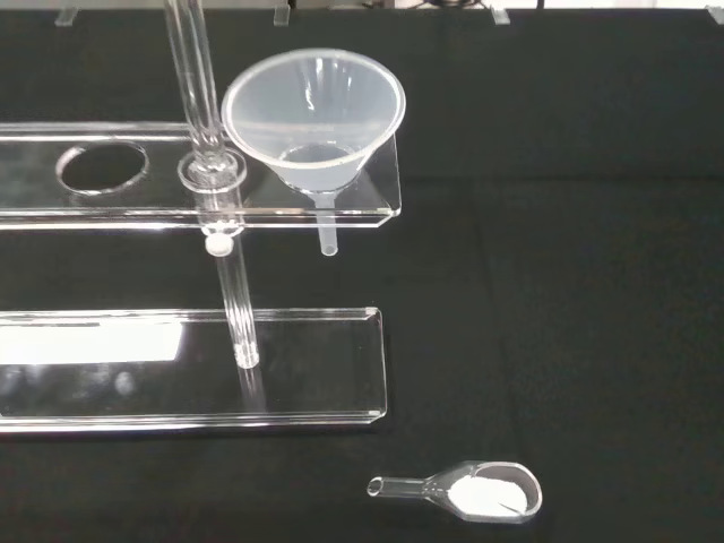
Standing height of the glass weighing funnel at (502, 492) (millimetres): 16
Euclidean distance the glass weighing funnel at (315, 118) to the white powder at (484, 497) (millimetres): 252
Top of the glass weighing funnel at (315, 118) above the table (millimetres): 224
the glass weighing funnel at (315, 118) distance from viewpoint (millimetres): 372
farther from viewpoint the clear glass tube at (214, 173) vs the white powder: white powder
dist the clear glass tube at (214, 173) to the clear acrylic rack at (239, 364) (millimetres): 174
